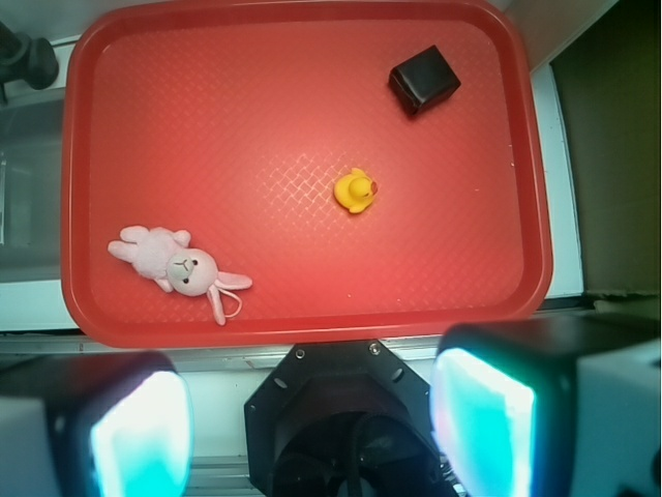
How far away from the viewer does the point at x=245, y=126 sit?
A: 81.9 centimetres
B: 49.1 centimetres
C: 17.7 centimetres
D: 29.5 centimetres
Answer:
D
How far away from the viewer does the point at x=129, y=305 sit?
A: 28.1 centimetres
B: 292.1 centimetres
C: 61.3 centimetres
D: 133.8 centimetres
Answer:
A
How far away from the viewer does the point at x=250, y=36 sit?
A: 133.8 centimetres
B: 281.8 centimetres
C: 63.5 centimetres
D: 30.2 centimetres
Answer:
D
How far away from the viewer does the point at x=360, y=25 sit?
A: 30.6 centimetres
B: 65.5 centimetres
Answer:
A
